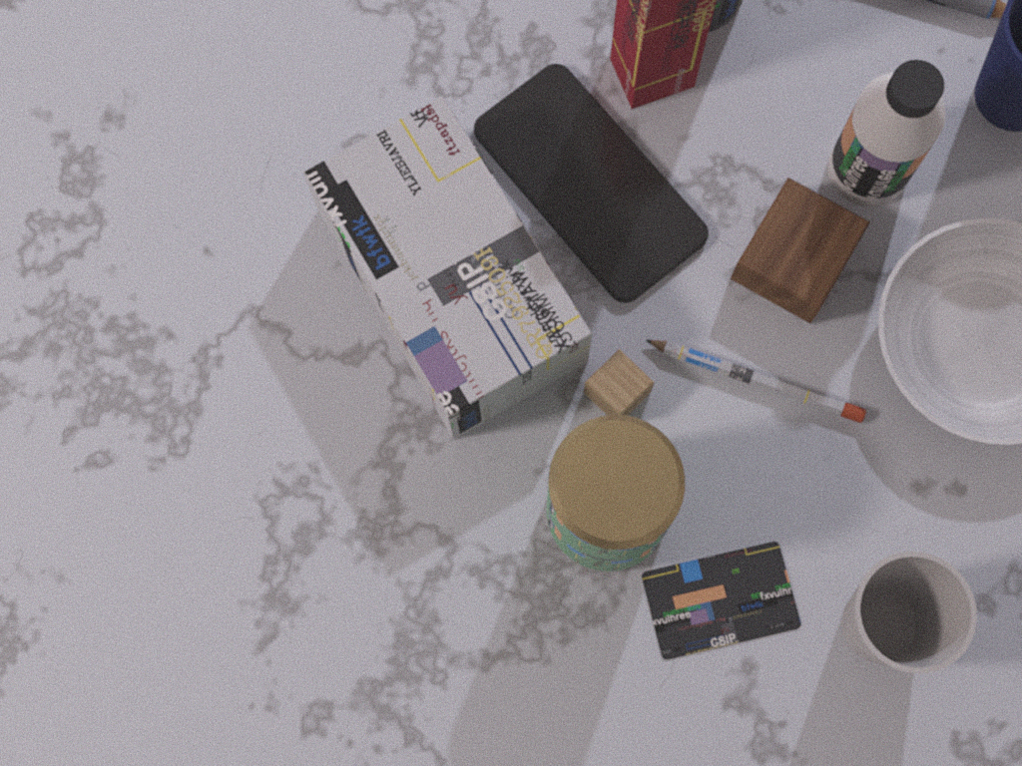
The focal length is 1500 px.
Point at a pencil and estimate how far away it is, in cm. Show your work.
Location: (761, 380)
Endpoints: (647, 340), (864, 416)
Apparent size = √((864 − 647)² + (416 − 340)²) = 230 px
True size ≈ 14.1 cm
Depth = focal length × true size ÷ apparent size = 1500 × 14.1 ÷ 230 = 92.0 cm
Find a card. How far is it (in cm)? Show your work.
Location: (721, 600)
Endpoints: (651, 616), (789, 583)
Apparent size = √((789 − 651)² + (616 − 583)²) = 142 px
True size ≈ 8.5 cm
Depth = focal length × true size ÷ apparent size = 1500 × 8.5 ÷ 142 = 89.8 cm
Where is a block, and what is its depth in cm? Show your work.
Location: (799, 250)
Endpoints: (770, 300), (828, 199)
Apparent size = √((828 − 770)² + (300 − 199)²) = 116 px
True size ≈ 7.1 cm
Depth = focal length × true size ÷ apparent size = 1500 × 7.1 ÷ 116 = 91.8 cm
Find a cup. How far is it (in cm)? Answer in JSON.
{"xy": [911, 613], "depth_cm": 89.0}
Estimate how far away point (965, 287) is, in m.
0.94
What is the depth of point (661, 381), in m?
0.93
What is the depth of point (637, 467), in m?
0.81
